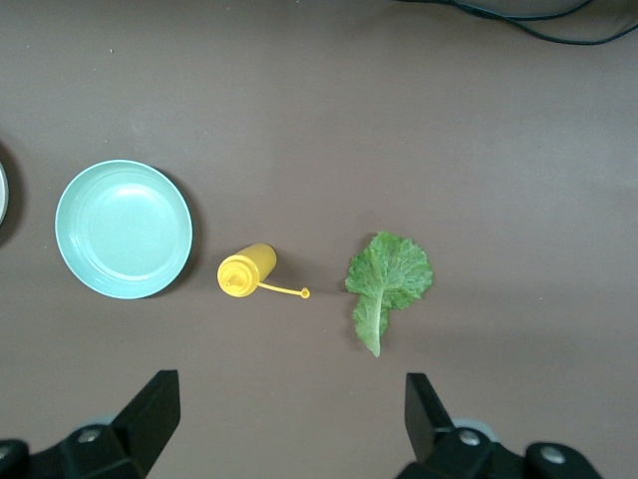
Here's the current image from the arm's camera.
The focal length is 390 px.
**Question:** Is the plate seen at (123, 217)'s width under 90 mm?
**Answer:** No

**Question:** Give the depth of the lettuce leaf seen at (391, 273) relative to the camera. Measure in mm.
**Answer:** From where the picture was taken, the lettuce leaf seen at (391, 273) is about 549 mm away.

**Question:** how far away is the yellow squeeze bottle seen at (242, 271) from the camera in this shot
Measure in mm.
**Answer:** The photo places the yellow squeeze bottle seen at (242, 271) at a depth of 419 mm.

